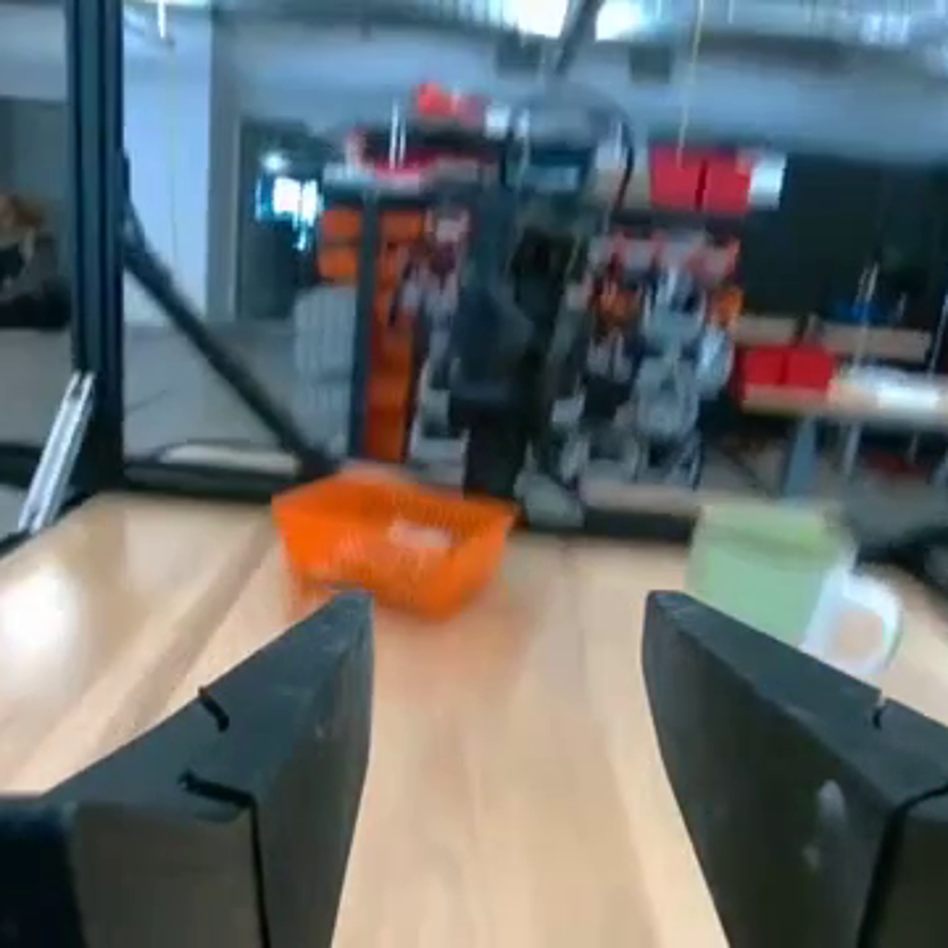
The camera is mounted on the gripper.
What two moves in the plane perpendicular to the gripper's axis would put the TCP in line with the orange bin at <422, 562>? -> Aligning the claw with the orange bin at <422, 562> in gripper coordinates takes 1 centimetre to the left and 19 centimetres down.
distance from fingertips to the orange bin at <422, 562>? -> The orange bin at <422, 562> sits 45 centimetres from the gripper's fingertips.
